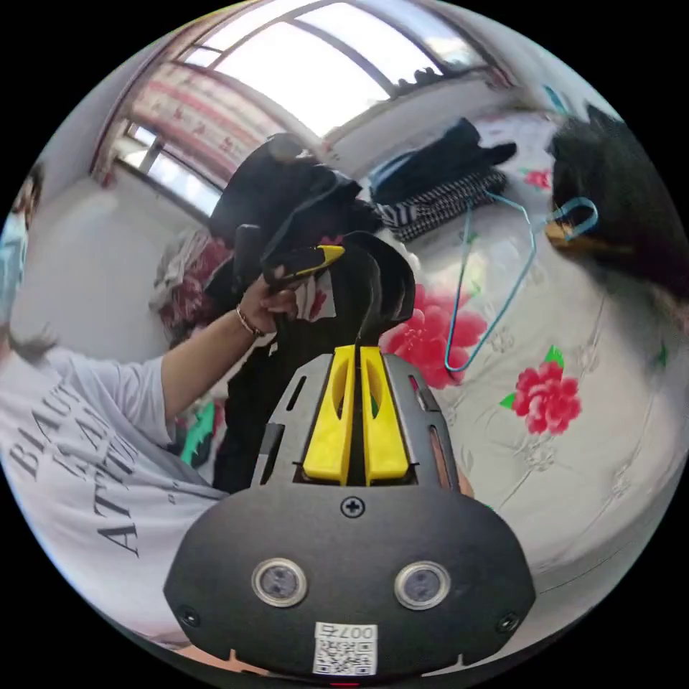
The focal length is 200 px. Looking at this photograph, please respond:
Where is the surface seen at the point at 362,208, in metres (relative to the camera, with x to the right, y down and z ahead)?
(0.044, -0.396, 0.472)

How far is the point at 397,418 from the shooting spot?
0.075 m

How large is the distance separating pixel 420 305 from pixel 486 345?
12.2 centimetres

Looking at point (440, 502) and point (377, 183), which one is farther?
point (377, 183)

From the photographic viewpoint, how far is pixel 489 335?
20.4 cm

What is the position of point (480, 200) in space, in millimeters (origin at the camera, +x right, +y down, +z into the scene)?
(265, -302, 279)

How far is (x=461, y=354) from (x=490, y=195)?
344 millimetres

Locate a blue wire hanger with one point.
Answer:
[495, 287]

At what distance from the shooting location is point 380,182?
318 mm

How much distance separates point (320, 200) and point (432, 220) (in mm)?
264

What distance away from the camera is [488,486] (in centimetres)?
13.9

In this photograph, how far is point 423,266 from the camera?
0.327m

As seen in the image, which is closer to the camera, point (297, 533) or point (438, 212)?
point (297, 533)

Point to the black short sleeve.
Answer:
(377, 283)

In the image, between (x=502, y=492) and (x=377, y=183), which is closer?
(x=502, y=492)

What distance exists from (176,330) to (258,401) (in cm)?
106.3

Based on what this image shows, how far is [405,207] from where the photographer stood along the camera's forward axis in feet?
1.146

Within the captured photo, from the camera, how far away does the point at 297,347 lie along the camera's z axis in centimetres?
40.1

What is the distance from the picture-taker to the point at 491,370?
188mm
